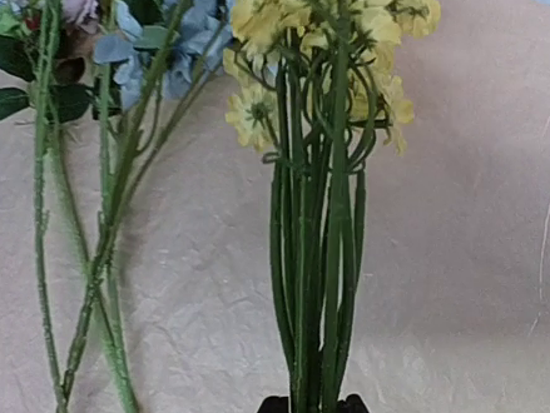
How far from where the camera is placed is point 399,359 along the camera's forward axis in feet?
0.613

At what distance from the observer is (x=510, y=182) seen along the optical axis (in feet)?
0.657

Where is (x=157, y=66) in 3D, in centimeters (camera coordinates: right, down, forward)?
(-6.4, -7.4, 21.6)

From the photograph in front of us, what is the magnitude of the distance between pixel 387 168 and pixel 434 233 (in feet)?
0.135

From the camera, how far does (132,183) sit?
0.754 ft

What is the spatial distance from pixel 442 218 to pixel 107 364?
0.628 ft

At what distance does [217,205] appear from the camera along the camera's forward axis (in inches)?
8.56

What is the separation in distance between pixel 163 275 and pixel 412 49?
0.189 meters

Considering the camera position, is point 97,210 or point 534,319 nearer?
point 534,319

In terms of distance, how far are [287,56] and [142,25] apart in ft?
0.408

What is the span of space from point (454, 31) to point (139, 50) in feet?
0.608

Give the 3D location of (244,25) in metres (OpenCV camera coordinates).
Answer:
(-0.011, -0.061, 0.136)

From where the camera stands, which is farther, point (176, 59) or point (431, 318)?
point (176, 59)

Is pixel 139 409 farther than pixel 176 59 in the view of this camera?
No

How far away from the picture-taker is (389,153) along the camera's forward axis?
0.215 meters

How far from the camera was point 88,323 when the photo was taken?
20.0cm

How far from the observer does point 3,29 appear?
242 mm

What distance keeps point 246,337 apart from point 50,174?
15.9 cm

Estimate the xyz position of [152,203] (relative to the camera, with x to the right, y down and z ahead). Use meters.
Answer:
(-0.066, -0.001, 0.225)

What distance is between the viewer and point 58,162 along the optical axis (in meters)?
0.243

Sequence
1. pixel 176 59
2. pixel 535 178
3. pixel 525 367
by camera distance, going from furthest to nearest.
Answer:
pixel 176 59 > pixel 535 178 > pixel 525 367

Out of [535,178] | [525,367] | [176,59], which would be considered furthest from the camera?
[176,59]

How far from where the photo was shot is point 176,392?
7.82 inches
